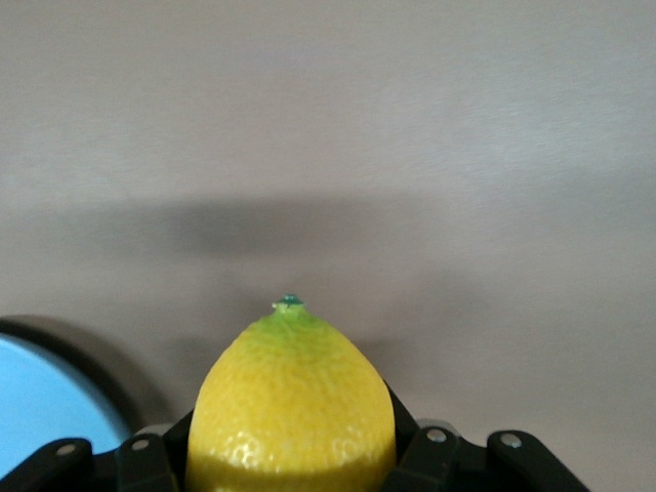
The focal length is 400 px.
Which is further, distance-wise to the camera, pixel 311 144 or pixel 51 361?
pixel 51 361

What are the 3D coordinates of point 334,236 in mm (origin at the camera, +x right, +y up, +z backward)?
(2, 6, -205)

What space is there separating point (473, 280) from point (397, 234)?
0.045 metres

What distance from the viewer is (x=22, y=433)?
239mm

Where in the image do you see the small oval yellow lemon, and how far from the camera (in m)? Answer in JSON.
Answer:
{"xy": [292, 405], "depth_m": 0.096}

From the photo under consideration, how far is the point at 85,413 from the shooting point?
0.225 meters

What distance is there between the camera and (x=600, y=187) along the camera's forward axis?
18.8 centimetres

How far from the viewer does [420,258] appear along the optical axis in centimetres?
20.3

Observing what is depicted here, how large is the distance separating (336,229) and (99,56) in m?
0.150

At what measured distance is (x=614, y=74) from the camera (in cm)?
17.9

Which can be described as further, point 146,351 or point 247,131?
point 146,351

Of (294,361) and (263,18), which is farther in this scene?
(263,18)

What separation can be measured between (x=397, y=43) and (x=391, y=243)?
0.096 m

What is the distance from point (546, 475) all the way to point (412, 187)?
0.134 m

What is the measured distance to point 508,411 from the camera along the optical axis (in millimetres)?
212

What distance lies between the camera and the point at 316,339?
0.115 metres

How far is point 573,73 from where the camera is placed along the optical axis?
181mm

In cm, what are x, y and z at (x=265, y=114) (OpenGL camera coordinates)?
(-3.2, 6.7, -19.8)
